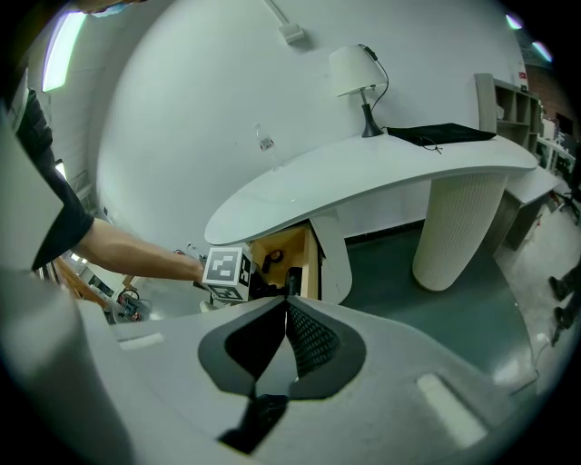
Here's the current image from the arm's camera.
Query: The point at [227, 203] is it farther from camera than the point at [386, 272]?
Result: no
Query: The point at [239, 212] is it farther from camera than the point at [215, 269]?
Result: yes
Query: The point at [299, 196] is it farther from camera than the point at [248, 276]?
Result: yes
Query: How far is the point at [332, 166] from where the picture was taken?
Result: 36.4 cm
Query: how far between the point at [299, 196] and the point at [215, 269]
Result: 22.6 cm
